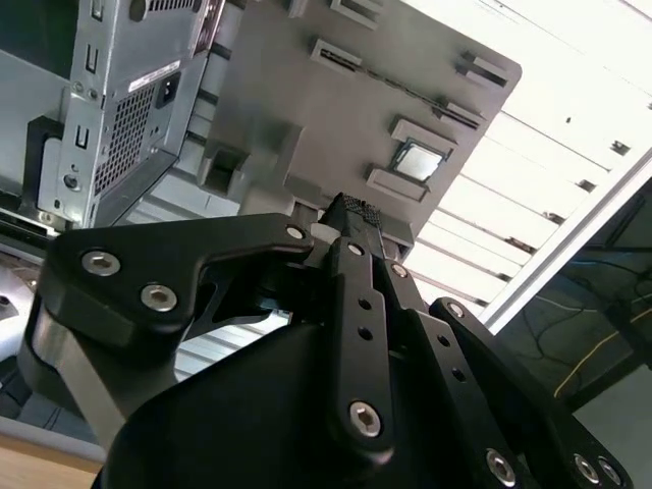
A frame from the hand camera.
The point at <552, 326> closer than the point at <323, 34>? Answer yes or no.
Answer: no
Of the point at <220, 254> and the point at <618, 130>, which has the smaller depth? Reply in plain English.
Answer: For the point at <220, 254> versus the point at <618, 130>, closer to the camera is the point at <220, 254>.
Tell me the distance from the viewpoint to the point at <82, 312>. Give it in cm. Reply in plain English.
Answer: The estimated depth of the point at <82, 312> from the camera is 7.0 cm.
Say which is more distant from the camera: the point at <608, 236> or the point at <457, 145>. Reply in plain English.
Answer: Out of the point at <608, 236> and the point at <457, 145>, the one further from the camera is the point at <608, 236>.
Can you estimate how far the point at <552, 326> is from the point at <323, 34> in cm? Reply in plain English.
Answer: Going straight from the point at <323, 34> to the point at <552, 326> covers 157.1 cm.
